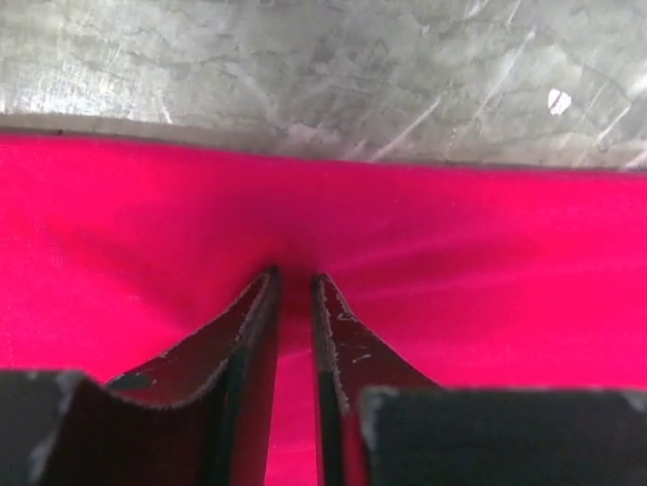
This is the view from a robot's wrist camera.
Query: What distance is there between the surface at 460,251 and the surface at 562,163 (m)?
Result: about 0.04 metres
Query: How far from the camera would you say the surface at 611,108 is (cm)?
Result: about 15 centimetres
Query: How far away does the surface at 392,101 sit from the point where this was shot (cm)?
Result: about 14 centimetres
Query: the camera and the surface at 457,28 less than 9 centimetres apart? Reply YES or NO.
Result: NO
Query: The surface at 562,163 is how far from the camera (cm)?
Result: about 15 centimetres
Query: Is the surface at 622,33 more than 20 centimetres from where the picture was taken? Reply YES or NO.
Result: NO
